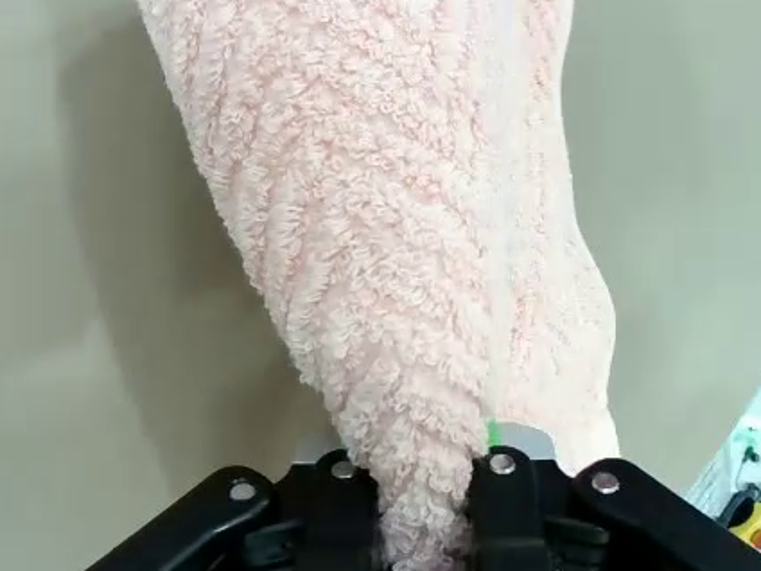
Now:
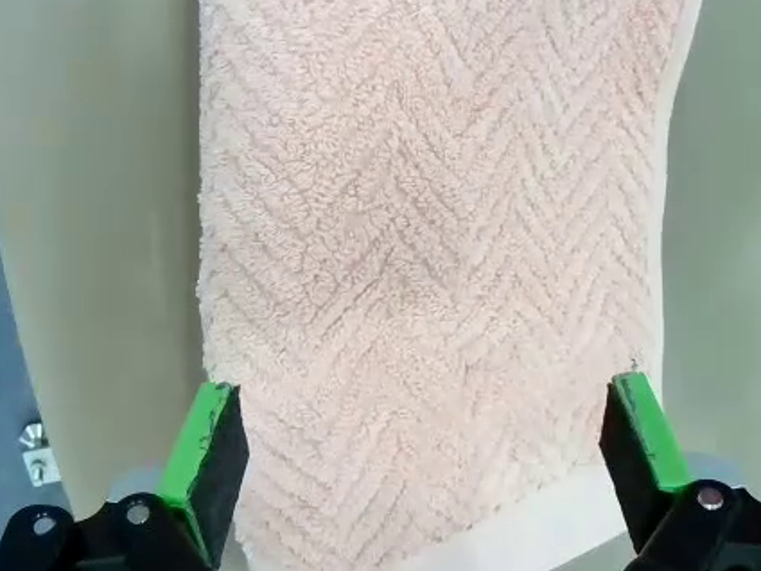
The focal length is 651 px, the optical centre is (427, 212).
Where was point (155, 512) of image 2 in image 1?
on the gripper
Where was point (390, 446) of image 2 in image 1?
hidden
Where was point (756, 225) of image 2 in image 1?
[636, 216]
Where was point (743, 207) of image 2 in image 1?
[622, 199]
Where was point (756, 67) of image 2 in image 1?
[621, 54]
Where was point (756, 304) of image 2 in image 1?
[645, 296]
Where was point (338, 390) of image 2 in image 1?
hidden
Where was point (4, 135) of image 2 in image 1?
out of view
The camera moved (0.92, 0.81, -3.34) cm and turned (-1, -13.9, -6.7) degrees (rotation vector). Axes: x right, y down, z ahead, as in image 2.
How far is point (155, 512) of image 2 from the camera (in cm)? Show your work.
Same point in image 1: it moves with the camera, so can't triangulate
Depth ~ 9.6 cm
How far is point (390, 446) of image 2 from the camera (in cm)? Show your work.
Same point in image 1: hidden, so can't triangulate
Depth ~ 22.0 cm
